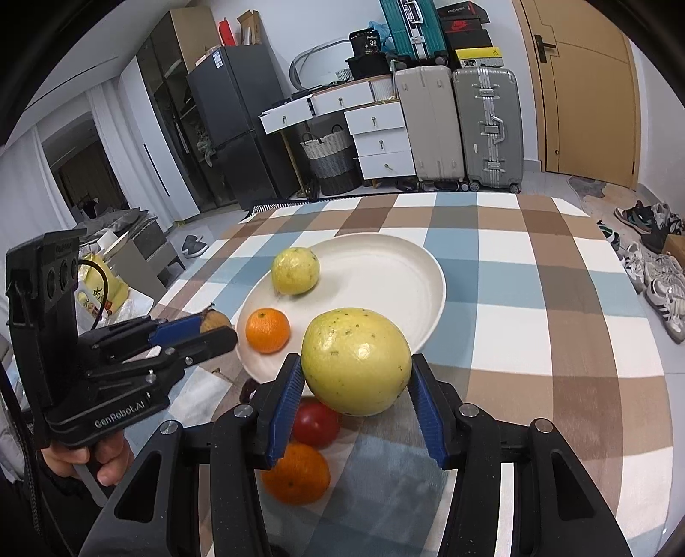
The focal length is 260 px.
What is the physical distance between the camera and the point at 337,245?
0.37m

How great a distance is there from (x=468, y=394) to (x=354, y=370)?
0.14 m

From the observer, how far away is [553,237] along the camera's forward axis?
299mm

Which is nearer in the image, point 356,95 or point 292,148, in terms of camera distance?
point 356,95

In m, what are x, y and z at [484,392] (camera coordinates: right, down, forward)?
(0.108, 0.080, 0.190)

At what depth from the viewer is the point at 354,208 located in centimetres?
51.8

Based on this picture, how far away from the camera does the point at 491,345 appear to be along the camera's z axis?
0.22 m

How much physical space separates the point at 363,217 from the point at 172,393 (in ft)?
1.43

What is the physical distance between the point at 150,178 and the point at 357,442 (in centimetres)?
470.3

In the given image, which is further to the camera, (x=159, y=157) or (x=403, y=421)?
(x=159, y=157)

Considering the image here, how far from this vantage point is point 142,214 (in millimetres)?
1545

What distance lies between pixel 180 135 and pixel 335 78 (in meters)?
2.19

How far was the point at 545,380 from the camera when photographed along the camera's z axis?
0.577 feet

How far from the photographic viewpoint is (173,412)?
253mm

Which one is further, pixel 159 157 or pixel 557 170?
pixel 159 157

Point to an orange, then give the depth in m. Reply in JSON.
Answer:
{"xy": [296, 474], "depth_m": 0.145}

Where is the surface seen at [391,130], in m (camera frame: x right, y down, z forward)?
(0.299, -1.359, 1.844)

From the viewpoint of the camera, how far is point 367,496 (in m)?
0.15

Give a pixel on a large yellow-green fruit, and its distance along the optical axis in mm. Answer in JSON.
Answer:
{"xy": [355, 360], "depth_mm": 107}
